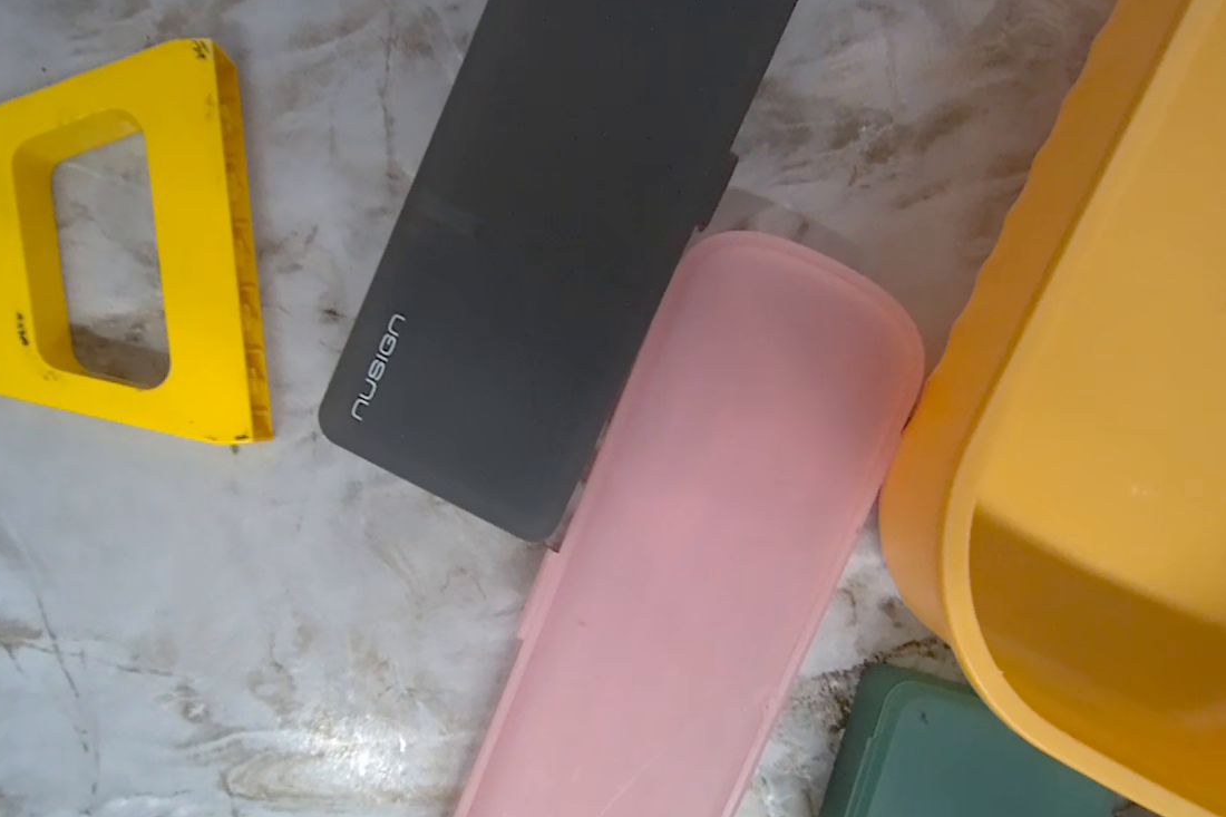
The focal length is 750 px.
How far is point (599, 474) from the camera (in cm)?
21.2
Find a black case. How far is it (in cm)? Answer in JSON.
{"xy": [570, 184], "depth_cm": 18.6}
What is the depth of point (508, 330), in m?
0.19
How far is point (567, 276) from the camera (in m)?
0.19
